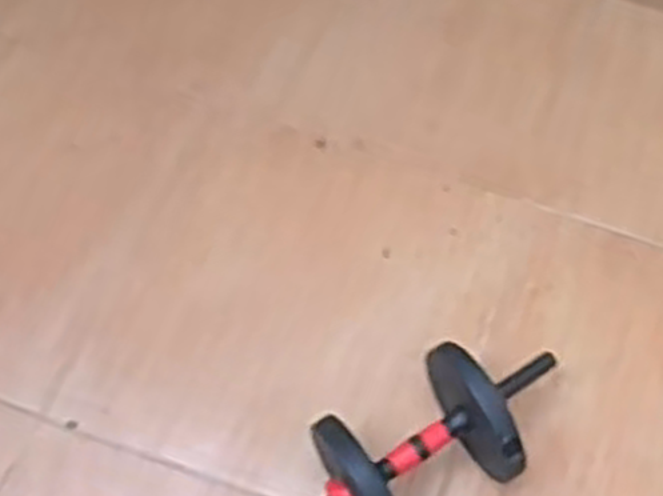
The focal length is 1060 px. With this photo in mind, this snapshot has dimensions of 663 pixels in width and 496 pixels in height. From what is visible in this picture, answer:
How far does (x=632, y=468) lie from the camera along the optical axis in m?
1.306

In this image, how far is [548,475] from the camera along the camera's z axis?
51.72 inches

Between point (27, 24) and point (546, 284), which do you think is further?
point (27, 24)

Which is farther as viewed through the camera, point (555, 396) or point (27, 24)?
point (27, 24)

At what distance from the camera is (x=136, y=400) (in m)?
1.378

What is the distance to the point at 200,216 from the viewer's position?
4.830 feet

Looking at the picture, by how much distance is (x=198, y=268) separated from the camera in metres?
1.443

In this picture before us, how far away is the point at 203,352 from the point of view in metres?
1.400

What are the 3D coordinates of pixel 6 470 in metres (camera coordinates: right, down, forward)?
(-0.382, 0.260, 1.350)

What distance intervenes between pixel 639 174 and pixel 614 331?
0.811ft

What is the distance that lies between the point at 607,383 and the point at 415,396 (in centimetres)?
24.7

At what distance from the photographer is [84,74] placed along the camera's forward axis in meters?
1.582

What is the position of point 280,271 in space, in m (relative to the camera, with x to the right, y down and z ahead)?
(-0.066, 0.030, 1.445)

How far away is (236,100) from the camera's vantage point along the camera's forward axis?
1.565 m

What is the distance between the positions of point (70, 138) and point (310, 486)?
609 millimetres

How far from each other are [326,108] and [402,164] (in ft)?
0.486

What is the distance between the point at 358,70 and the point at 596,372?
1.869 feet

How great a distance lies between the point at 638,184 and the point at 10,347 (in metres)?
0.863

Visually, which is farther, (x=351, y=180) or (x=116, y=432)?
(x=351, y=180)

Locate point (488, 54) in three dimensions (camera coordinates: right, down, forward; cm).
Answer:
(23.8, -29.4, 157.4)

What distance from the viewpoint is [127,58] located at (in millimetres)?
1597
